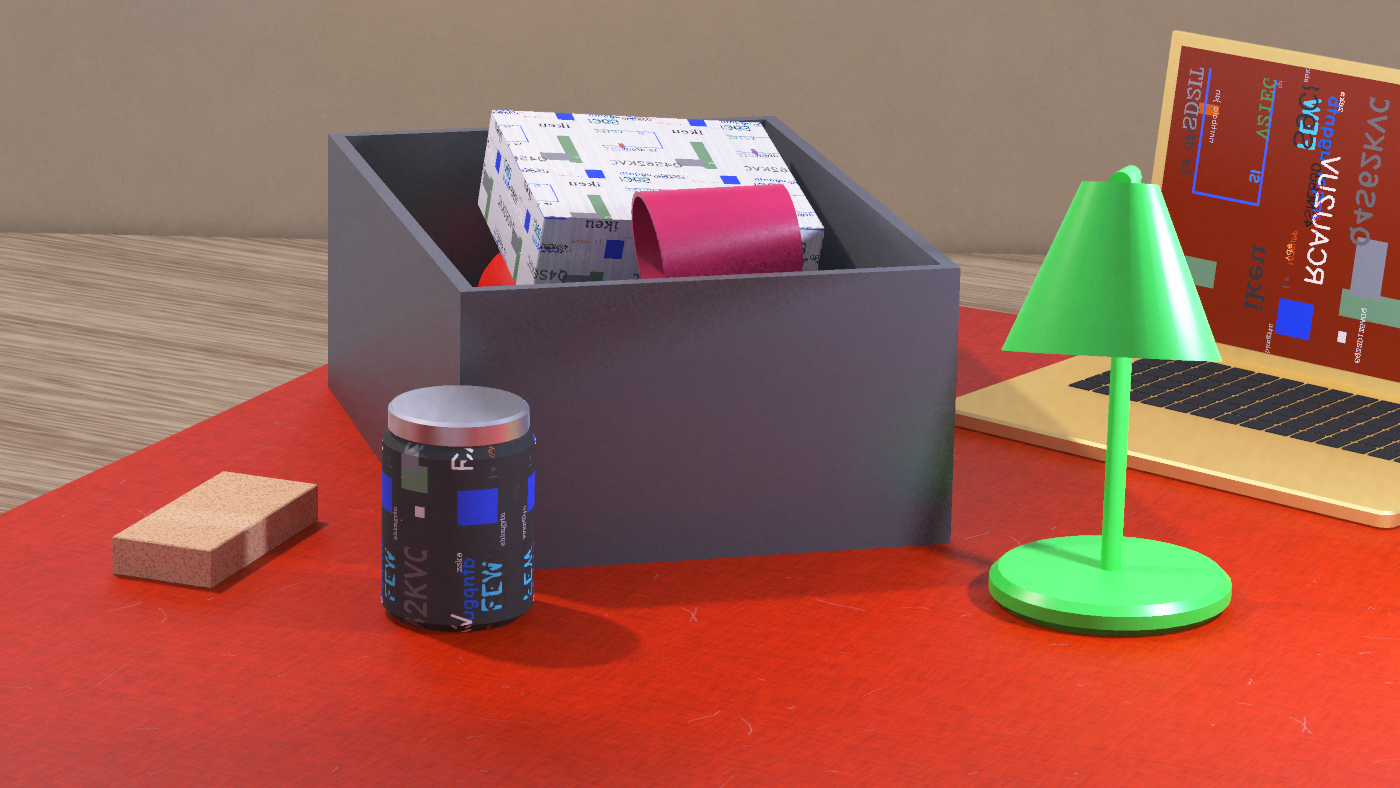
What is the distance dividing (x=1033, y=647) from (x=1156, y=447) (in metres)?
0.37

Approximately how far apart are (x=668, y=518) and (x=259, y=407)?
0.40 m

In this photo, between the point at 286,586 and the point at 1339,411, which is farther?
the point at 1339,411

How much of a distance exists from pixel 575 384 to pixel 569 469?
0.168 ft

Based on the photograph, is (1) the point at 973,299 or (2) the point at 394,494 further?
(1) the point at 973,299

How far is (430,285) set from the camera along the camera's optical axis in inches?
115.27

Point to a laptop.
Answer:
(1271,290)

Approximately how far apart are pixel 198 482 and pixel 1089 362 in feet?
2.06

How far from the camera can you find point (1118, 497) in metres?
2.87

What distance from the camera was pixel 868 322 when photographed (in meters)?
2.92

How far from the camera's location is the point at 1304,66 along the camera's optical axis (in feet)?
10.79

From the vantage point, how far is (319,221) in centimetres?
672.7

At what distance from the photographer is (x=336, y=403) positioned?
3228mm

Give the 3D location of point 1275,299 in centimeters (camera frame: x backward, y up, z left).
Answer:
(-330.8, 6.3, -38.2)

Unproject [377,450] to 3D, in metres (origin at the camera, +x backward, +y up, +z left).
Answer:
(-3.112, -0.035, 0.201)

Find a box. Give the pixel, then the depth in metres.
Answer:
(215,529), 2.890 metres

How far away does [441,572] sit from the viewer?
278.1 centimetres

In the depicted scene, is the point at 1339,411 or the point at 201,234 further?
the point at 201,234

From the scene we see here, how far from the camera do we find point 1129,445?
3132mm
